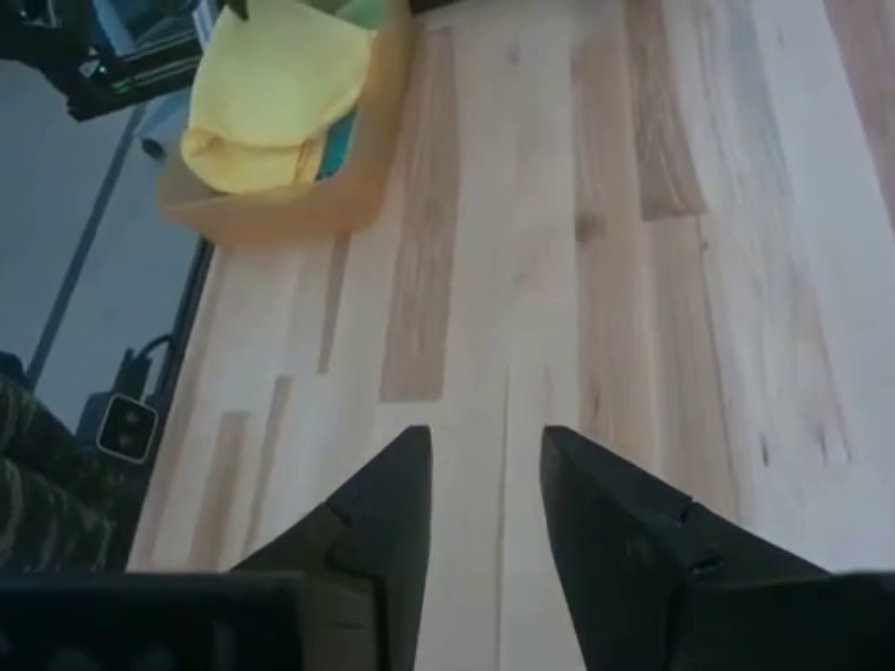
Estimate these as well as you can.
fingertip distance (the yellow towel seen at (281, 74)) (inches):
17.6
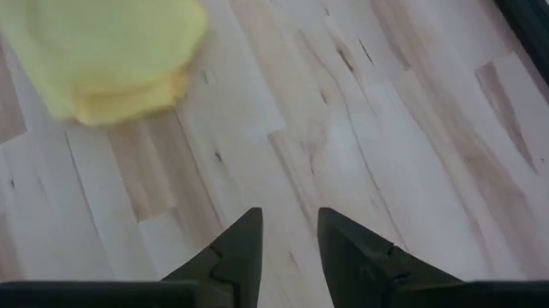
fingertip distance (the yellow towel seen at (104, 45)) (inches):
10.6
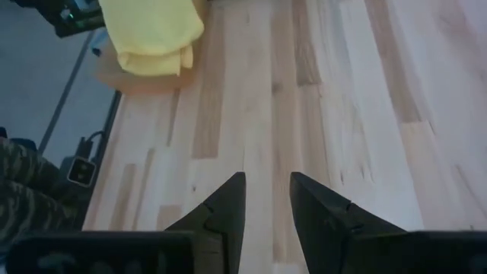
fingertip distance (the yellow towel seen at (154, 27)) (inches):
15.8
